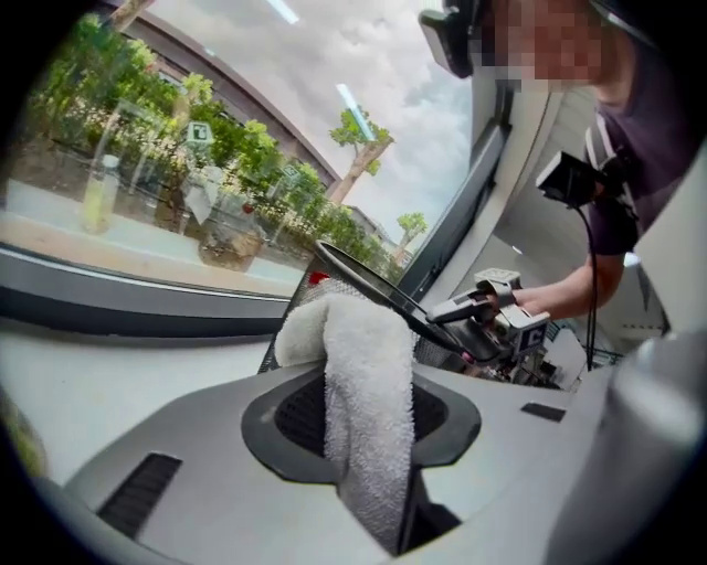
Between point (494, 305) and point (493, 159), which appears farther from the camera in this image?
point (493, 159)

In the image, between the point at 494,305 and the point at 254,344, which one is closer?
the point at 494,305

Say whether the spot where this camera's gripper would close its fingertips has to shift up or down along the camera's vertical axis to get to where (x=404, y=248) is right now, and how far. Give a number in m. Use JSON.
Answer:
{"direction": "up", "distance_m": 0.244}

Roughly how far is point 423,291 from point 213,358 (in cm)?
184.8

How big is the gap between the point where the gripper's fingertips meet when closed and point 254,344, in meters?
0.322

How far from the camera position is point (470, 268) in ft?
5.327

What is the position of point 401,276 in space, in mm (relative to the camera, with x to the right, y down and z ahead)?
(317, -31, 1119)

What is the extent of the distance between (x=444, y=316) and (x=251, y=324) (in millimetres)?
369

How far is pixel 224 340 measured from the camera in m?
0.269

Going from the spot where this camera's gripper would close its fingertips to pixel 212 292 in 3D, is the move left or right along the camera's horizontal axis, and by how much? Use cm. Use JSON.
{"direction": "left", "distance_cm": 30.2}

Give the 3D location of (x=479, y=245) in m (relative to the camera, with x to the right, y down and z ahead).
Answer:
(1.379, -0.392, 1.581)

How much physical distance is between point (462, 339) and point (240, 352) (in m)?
0.407

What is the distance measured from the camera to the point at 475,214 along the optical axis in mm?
1480

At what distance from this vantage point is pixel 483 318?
0.234 m

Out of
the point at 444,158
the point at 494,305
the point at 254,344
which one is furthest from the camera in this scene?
the point at 444,158

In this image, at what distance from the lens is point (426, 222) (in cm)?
94.8

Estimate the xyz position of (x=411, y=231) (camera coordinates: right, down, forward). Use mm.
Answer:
(319, -283, 901)

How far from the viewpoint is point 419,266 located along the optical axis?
3.542 ft

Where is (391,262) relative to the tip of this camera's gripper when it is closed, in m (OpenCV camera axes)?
(0.200, -0.161, 0.832)

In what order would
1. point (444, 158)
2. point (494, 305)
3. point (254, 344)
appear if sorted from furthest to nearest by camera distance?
point (444, 158)
point (254, 344)
point (494, 305)

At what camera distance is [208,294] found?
27.2cm

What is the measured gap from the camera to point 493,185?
152.0 centimetres

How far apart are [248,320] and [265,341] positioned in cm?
8.0

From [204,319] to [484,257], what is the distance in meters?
2.179

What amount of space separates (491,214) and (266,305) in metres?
2.270

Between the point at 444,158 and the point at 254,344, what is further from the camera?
the point at 444,158

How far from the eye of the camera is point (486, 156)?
0.883 m
